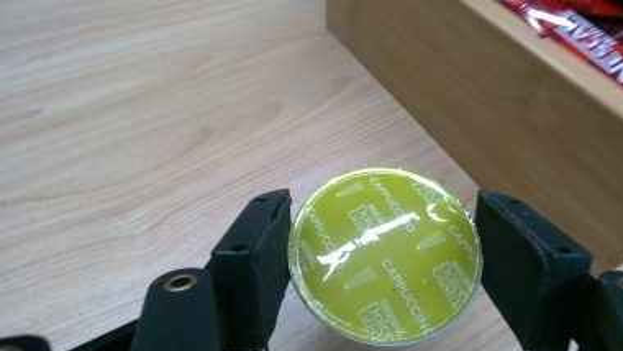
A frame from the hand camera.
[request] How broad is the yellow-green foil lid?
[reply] about 1.8 inches
